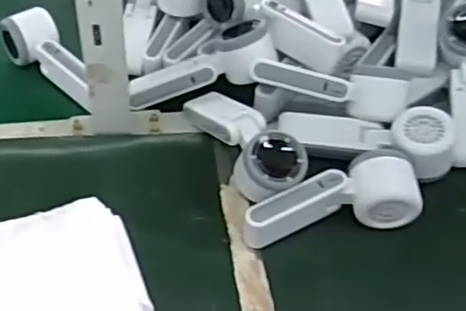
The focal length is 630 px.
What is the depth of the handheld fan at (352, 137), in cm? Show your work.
Edge pixels: (277, 127), (454, 127)
Actual size: about 17.8 cm
Apparent size = 454 - 277 = 177 px
Distance from the camera = focal length * actual size / apparent size = 630 * 17.8 / 177 = 63.4 cm
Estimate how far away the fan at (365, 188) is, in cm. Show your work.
Edge pixels: (244, 215), (419, 189)
Actual size: about 16.4 cm
Apparent size = sqrt((419 - 244)^2 + (215 - 189)^2) = 177 px
Distance from the camera = focal length * actual size / apparent size = 630 * 16.4 / 177 = 58.4 cm
